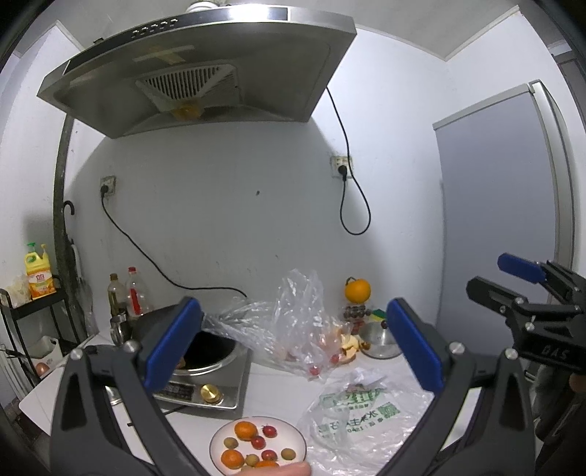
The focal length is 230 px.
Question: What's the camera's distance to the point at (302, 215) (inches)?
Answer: 33.2 inches

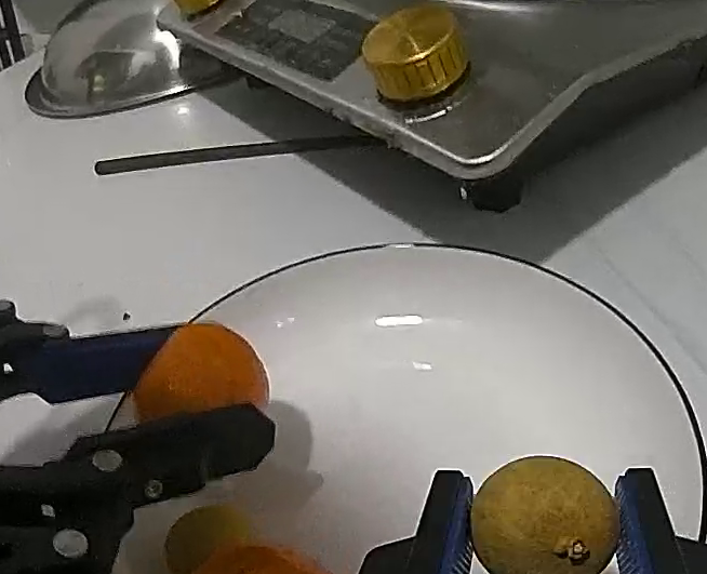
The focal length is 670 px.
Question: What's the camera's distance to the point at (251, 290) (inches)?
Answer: 9.3 inches

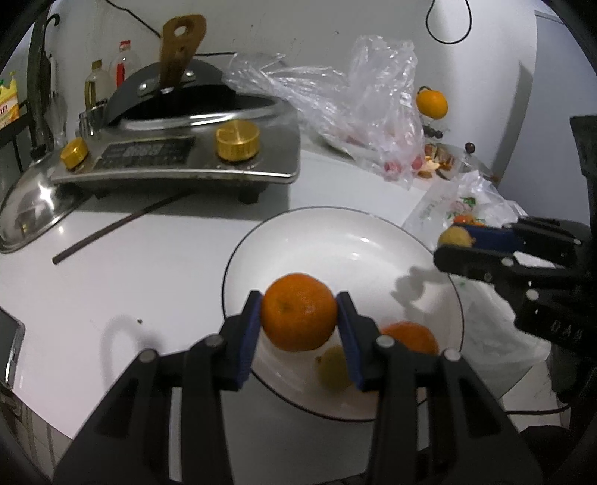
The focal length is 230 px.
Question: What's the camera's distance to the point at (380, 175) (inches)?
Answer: 14.7 inches

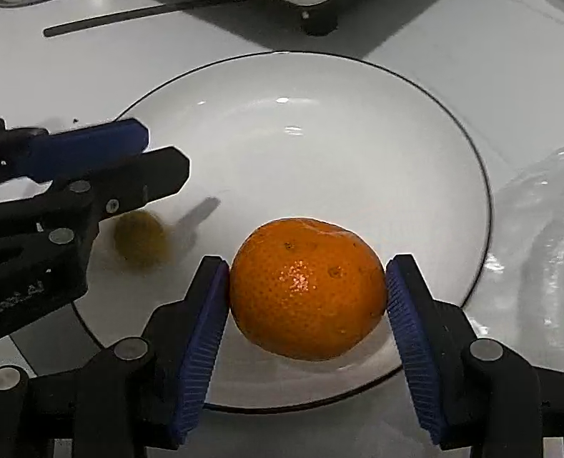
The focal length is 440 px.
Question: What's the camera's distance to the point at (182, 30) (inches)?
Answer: 12.0 inches

